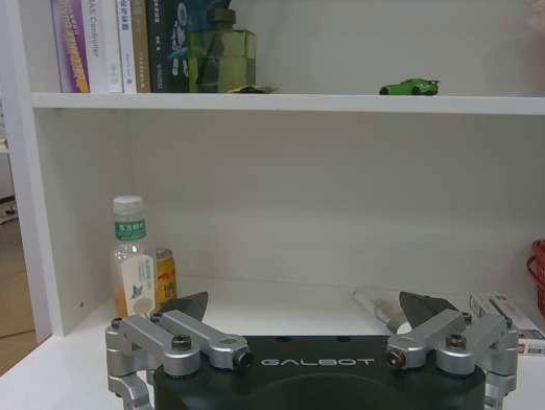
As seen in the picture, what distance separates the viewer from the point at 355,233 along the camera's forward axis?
0.739 m

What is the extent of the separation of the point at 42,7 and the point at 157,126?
26.1 cm

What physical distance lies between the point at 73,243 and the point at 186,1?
38.6 cm

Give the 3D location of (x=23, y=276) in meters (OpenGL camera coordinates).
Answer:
(-1.566, -0.450, -2.607)

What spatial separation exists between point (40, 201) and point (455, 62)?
650mm

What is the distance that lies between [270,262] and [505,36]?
0.543m

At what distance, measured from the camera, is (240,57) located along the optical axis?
57.4cm

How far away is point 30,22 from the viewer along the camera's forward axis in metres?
0.517

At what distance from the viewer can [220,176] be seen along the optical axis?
75.7cm

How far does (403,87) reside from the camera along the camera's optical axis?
1.816 feet

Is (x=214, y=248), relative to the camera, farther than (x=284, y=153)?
Yes

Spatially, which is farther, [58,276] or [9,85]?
[9,85]

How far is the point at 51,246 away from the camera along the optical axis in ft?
1.877

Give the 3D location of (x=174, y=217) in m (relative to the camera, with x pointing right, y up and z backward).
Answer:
(-0.187, -0.023, -0.793)

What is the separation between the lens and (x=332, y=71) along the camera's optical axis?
0.682 m

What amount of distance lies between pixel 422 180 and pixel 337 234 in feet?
0.575

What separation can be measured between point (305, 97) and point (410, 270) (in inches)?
16.52

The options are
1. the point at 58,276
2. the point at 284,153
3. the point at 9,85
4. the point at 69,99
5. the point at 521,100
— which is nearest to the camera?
the point at 521,100

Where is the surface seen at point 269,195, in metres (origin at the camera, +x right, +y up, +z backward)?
(-0.005, 0.018, -0.750)

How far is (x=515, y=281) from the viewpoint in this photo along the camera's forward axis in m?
0.711

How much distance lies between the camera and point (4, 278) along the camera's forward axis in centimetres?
259.5

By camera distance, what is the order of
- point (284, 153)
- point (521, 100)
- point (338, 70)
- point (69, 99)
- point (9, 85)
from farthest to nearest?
point (9, 85) > point (284, 153) > point (338, 70) > point (69, 99) > point (521, 100)
